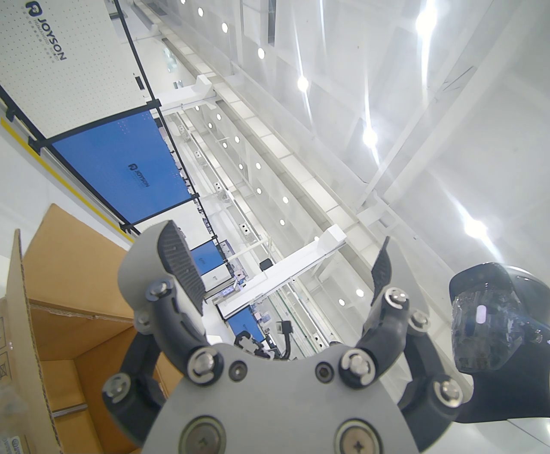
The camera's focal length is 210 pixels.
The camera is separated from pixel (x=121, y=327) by 0.42 m.
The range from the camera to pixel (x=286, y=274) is 5.99 m.
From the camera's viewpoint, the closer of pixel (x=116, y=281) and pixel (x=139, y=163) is pixel (x=116, y=281).
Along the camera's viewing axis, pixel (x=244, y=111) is 6.85 m out.
